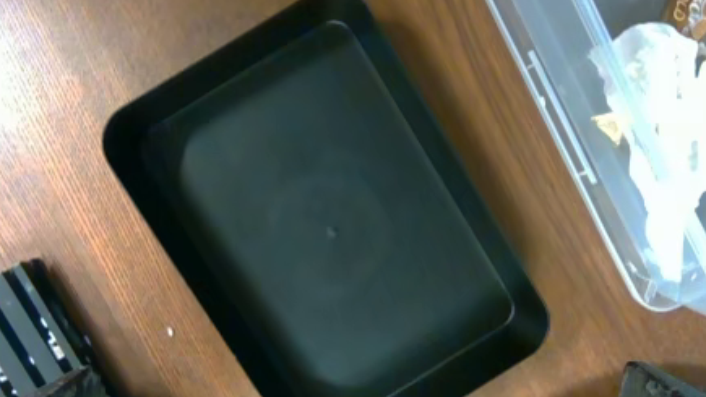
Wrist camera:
From where the picture was taken, the spot at [163, 188] is about 0.364 meters away.
Looking through the camera, the spot at [190, 376] is about 0.372 meters away.
The camera is separated from the spot at [202, 57] by 0.337 meters.
The picture puts the spot at [632, 271] at a depth of 0.377 meters.
Between the spot at [213, 391] and the spot at [190, 376], the distance is 0.019 meters.
The camera sees the spot at [354, 242] at a depth of 0.371 meters.
In camera coordinates, the spot at [213, 391] has a depth of 0.372 meters.
The estimated distance from the spot at [662, 350] to the spot at [354, 242] is 0.247 meters.
